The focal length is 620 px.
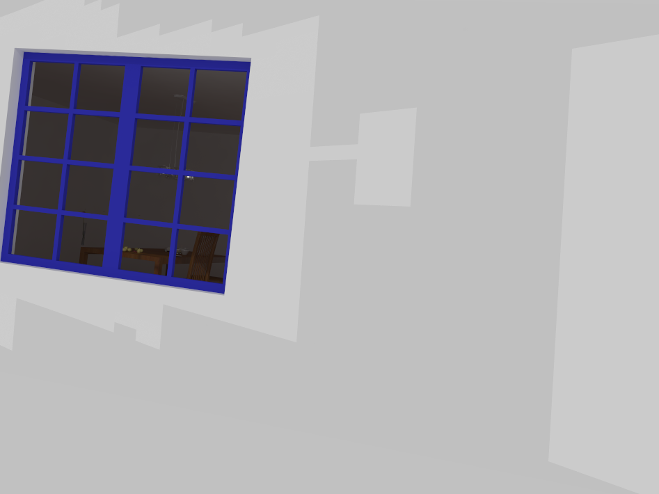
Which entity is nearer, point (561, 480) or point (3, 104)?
point (561, 480)

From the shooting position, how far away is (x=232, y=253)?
12.1ft

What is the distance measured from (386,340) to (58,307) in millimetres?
2145

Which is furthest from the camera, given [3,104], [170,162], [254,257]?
[170,162]

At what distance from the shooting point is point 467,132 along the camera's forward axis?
11.0ft

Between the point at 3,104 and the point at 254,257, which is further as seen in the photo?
the point at 3,104

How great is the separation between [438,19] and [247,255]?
172 cm

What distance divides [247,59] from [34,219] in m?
5.70

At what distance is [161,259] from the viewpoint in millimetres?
6094

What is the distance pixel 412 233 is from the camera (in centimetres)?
342

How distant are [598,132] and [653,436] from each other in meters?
1.57

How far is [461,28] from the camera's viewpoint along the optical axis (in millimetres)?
3364

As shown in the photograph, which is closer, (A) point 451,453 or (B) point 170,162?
(A) point 451,453

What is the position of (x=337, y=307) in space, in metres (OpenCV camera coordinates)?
(0.05, 0.34, 3.52)

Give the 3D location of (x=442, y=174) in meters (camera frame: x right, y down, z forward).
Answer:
(0.62, -0.40, 3.38)

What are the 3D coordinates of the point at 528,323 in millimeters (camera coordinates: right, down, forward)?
(1052, 403, 3251)

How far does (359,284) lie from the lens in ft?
11.5

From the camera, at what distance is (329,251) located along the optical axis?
11.6 ft

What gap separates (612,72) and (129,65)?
2887mm

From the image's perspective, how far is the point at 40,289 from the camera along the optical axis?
159 inches

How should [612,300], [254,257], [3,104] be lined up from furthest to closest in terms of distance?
1. [3,104]
2. [254,257]
3. [612,300]

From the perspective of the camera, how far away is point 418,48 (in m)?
3.42

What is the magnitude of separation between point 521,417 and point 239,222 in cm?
192
